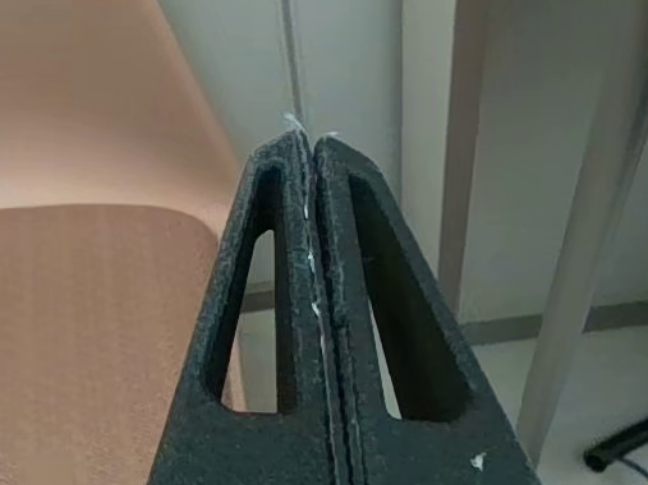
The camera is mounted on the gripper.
How far back from the lens is the spot at (152, 142)?
A: 214.3 cm B: 113.6 cm C: 31.9 cm D: 60.2 cm
=> D: 60.2 cm
The spot at (73, 114) — depth?
A: 16.1 cm B: 38.6 cm C: 59.7 cm D: 24.9 cm
=> C: 59.7 cm
Depth to the spot at (602, 379), please.
A: 15.0 cm B: 55.1 cm C: 28.8 cm D: 105.5 cm
=> D: 105.5 cm
The spot at (5, 109) or the spot at (547, 123): which one is nearer the camera?
A: the spot at (5, 109) B: the spot at (547, 123)
=> A: the spot at (5, 109)
Find the distance between the spot at (116, 87) and the camera.
A: 37.5 cm B: 57.2 cm C: 87.3 cm D: 24.6 cm
=> B: 57.2 cm
How far from the camera would you say the spot at (124, 271) is?
A: 107.3 cm B: 55.1 cm
=> B: 55.1 cm
